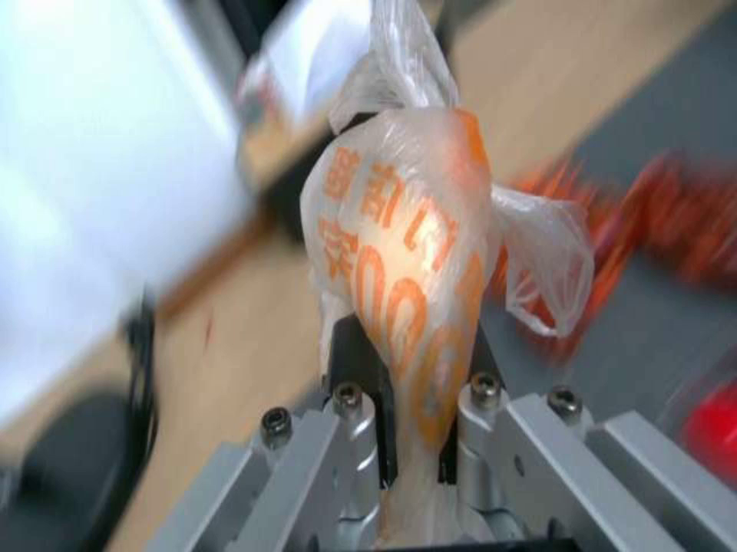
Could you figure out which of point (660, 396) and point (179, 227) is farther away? point (179, 227)
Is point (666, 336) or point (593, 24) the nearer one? point (666, 336)
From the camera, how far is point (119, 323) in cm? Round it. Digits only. 43
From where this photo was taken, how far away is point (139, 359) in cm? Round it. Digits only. 41
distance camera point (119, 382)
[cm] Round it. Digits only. 42
